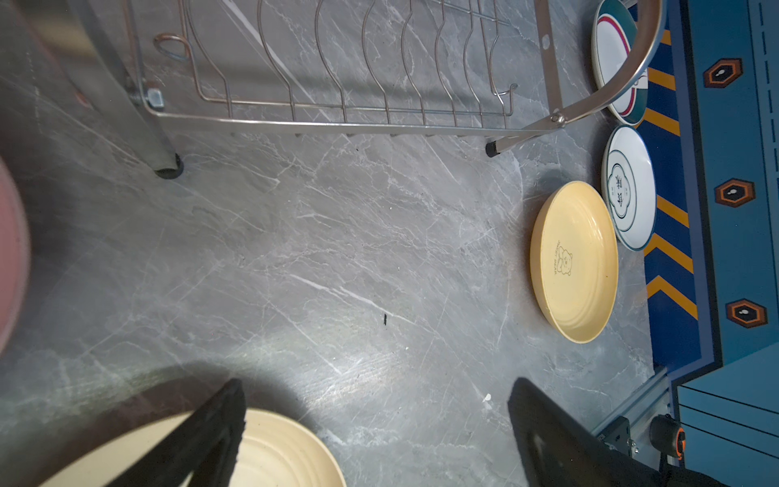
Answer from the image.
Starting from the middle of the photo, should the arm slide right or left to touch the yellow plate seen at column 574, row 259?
Right.
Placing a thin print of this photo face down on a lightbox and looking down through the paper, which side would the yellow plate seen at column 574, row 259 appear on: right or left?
Left.
